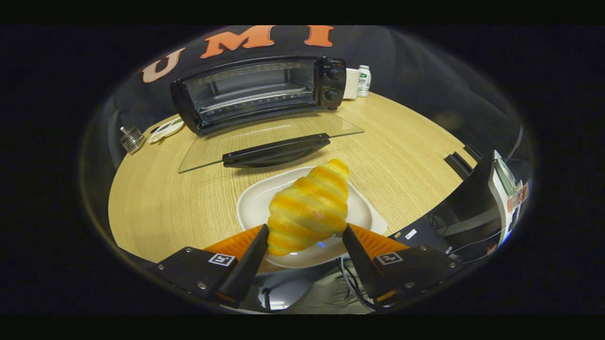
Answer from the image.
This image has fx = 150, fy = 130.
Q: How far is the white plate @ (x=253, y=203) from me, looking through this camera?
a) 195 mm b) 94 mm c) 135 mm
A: a) 195 mm
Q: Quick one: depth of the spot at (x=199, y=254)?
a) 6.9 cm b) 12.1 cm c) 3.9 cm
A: a) 6.9 cm
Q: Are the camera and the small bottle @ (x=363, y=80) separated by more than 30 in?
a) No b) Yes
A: a) No
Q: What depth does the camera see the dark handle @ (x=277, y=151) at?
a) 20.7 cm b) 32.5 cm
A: a) 20.7 cm
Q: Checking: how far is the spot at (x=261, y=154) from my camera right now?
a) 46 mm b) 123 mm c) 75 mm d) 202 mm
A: d) 202 mm
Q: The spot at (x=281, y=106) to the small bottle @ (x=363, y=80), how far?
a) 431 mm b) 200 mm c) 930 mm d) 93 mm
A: a) 431 mm
